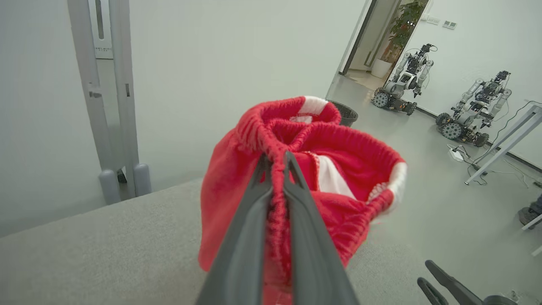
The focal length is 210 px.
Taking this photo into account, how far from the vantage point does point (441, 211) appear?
4.883 ft

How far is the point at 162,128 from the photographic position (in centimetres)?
63.7

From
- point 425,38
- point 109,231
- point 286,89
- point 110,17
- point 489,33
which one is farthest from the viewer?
point 425,38

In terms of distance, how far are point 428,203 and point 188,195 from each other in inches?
69.93

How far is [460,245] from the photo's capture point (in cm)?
124.7

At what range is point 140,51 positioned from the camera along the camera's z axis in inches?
19.18

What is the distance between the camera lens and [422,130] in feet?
9.147

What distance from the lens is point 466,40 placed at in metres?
2.626

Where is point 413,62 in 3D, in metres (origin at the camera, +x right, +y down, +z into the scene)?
(1.949, -1.157, 2.769)

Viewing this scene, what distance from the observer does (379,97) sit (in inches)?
113.26

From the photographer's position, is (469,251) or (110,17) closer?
(110,17)

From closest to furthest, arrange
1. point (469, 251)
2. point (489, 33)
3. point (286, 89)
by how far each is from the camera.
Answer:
point (286, 89)
point (469, 251)
point (489, 33)

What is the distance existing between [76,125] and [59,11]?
9.84 inches

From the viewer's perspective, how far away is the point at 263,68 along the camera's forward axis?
30.14 inches

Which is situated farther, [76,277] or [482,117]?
[482,117]

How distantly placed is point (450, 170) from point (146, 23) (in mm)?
2712

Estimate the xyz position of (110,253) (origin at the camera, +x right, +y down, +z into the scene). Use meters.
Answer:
(-0.240, 0.161, 0.300)

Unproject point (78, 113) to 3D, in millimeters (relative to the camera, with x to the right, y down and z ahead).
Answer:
(-460, -79, 477)

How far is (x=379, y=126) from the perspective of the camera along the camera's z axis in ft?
8.180

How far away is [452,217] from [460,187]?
2.013 ft

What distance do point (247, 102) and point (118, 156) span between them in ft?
1.512

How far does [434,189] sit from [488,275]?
2.448 ft
